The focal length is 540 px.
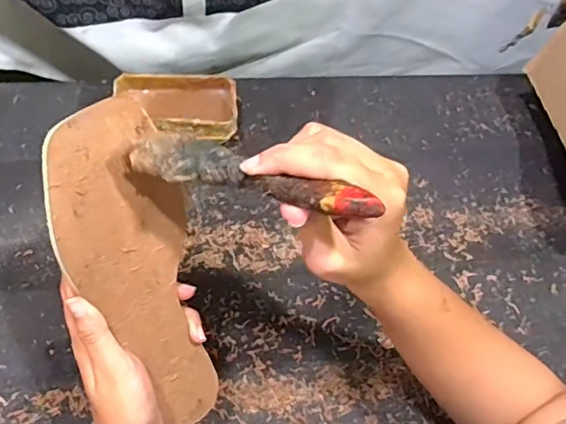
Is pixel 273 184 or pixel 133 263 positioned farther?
pixel 133 263

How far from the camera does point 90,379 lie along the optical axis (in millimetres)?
330

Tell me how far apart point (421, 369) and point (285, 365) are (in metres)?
0.143

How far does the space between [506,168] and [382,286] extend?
368 millimetres

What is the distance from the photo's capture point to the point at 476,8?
844 mm

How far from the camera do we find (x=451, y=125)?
62.7cm

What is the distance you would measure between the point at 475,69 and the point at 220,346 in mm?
709

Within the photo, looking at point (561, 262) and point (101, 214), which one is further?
point (561, 262)

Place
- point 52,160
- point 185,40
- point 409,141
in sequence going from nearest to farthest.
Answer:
1. point 52,160
2. point 409,141
3. point 185,40

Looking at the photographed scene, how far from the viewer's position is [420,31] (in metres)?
0.893

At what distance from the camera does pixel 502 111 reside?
25.46 inches

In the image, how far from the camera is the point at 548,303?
1.788ft

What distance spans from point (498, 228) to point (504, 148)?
0.091 meters

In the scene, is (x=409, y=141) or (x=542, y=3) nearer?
(x=409, y=141)

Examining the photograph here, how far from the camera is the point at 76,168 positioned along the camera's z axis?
0.307 m

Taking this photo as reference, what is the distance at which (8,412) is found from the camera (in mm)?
448

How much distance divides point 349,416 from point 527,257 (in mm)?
252

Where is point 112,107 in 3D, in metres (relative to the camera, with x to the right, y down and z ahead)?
(-0.103, -0.063, 0.318)

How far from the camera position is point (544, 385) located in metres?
0.397

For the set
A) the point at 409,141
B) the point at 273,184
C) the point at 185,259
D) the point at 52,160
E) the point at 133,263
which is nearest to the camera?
the point at 273,184

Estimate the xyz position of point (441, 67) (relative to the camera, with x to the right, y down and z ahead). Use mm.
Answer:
(274, -251, 969)

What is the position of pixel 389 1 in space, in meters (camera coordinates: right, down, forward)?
(0.157, -0.316, 0.829)

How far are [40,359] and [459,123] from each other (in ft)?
1.654
